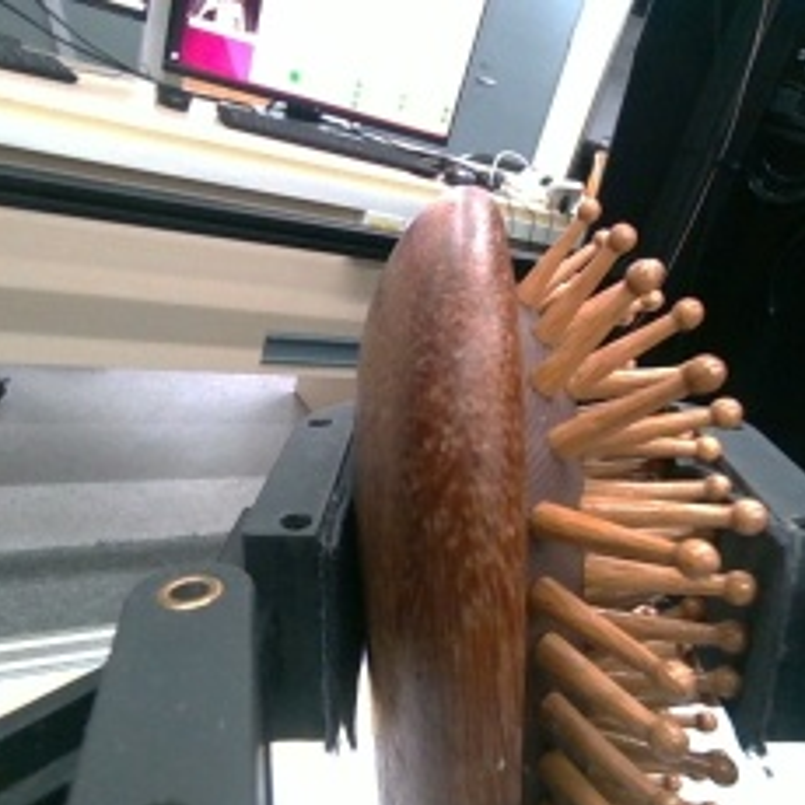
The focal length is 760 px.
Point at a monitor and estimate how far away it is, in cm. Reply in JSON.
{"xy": [355, 61], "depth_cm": 156.5}
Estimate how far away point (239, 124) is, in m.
1.369
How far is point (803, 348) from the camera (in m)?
1.337
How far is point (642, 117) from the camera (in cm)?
124.7
